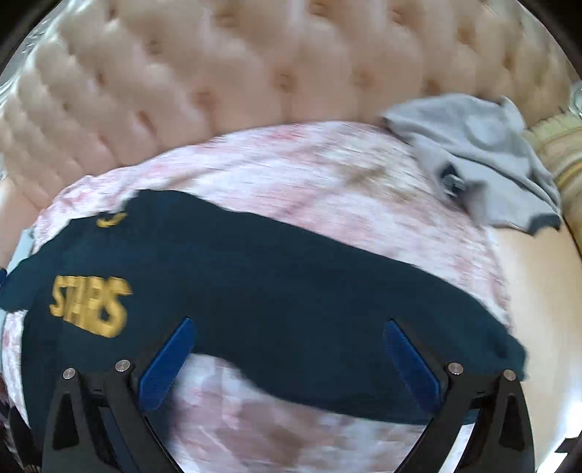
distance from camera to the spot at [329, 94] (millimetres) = 311
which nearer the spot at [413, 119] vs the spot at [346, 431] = spot at [346, 431]
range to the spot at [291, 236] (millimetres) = 193
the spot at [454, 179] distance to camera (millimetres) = 206
